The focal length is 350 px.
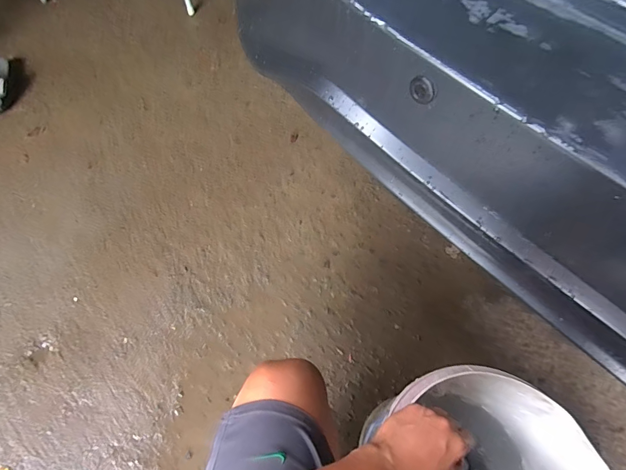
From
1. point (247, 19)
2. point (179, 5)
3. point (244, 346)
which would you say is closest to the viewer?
point (247, 19)

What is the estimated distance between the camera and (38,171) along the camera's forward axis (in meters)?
0.973

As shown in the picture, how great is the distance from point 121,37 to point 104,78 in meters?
0.247

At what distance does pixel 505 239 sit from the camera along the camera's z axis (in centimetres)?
34.4

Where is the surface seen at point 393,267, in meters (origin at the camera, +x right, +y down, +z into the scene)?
(0.205, 0.085, 0.954)

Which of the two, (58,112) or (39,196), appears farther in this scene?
(58,112)

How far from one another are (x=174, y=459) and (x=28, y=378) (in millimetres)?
390

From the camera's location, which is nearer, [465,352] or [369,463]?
[369,463]

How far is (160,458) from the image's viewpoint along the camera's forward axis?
0.716 meters

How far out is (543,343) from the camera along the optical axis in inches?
35.20

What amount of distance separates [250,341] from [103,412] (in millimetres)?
360

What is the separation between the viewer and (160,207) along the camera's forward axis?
3.205 feet

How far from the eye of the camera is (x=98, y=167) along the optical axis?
39.07 inches

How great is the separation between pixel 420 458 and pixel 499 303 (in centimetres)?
57.6

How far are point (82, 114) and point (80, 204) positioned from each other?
33.8cm

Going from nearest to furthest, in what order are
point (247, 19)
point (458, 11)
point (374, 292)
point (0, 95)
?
point (458, 11), point (247, 19), point (374, 292), point (0, 95)

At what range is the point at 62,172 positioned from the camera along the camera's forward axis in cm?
97.7

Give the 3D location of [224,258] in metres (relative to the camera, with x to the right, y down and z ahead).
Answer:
(-0.242, 0.062, 0.927)

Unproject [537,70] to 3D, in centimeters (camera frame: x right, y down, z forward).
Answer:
(16.1, -12.0, 27.8)

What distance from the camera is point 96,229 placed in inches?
35.87

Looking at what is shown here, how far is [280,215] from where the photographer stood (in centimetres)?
99.1

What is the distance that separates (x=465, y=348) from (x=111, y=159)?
3.580 feet

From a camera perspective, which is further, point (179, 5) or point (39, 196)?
point (179, 5)
